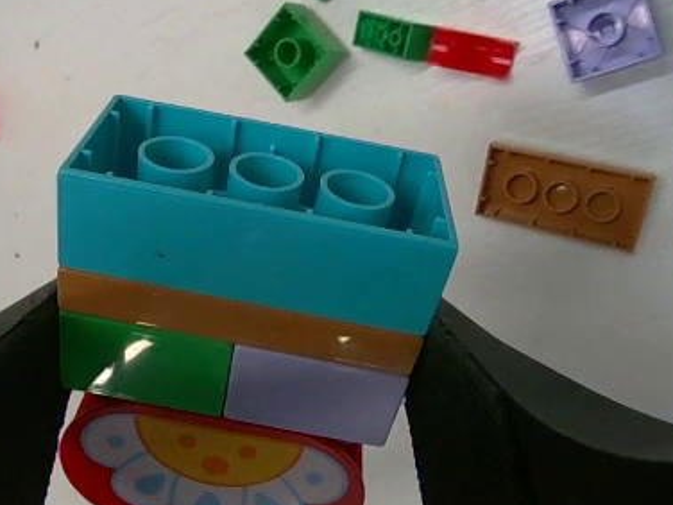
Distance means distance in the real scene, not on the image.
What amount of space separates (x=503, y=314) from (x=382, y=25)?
0.460 feet

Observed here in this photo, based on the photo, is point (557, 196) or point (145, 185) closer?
point (145, 185)

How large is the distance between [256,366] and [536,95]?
0.705ft

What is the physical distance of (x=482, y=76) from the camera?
303mm

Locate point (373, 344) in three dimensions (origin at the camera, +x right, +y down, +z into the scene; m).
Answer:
(0.006, 0.016, 0.124)

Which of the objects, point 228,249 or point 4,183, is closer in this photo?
point 228,249

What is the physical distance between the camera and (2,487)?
104 mm

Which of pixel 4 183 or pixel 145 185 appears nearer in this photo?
pixel 145 185

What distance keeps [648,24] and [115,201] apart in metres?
0.224

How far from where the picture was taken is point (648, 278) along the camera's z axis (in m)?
0.299

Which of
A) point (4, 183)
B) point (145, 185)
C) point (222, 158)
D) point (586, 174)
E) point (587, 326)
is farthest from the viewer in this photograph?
point (4, 183)

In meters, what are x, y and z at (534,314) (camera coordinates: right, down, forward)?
(0.087, 0.027, 0.322)

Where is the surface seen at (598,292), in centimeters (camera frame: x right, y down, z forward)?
(11.0, 1.7, 30.8)

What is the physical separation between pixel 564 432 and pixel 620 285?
0.246 m

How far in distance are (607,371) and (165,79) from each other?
26.0 cm

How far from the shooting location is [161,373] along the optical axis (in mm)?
127

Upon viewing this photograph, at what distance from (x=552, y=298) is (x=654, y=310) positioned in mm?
40

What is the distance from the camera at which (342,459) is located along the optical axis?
0.450 feet

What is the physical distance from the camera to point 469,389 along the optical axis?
0.339ft

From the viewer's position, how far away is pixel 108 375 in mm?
127

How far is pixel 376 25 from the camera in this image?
1.007ft

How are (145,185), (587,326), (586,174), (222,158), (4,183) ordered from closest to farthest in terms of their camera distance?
(145,185) < (222,158) < (586,174) < (587,326) < (4,183)

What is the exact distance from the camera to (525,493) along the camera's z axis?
8.3cm
